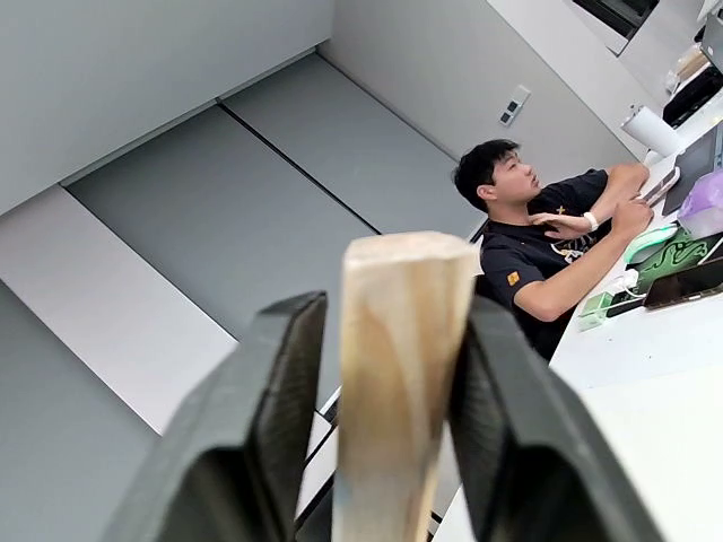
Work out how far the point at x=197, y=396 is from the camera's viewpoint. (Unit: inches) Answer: 2in
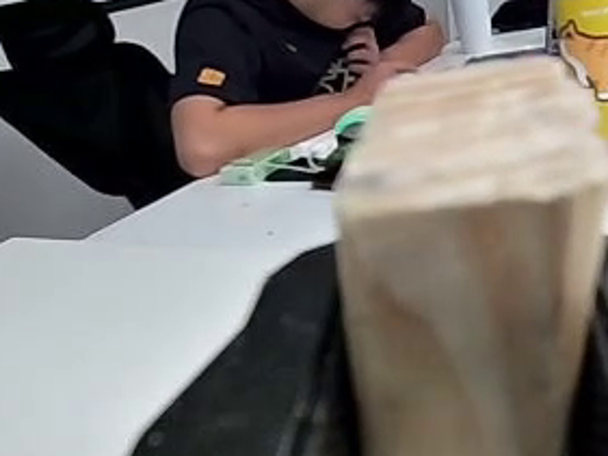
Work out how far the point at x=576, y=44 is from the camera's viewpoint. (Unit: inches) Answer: 19in
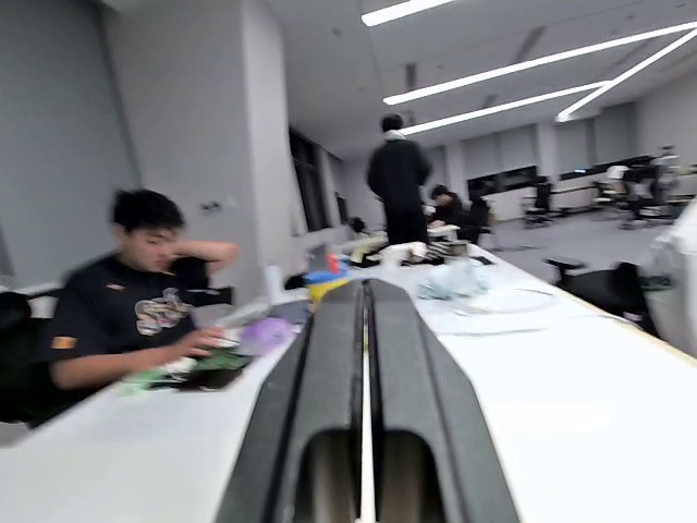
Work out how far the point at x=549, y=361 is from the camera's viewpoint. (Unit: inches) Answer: 22in
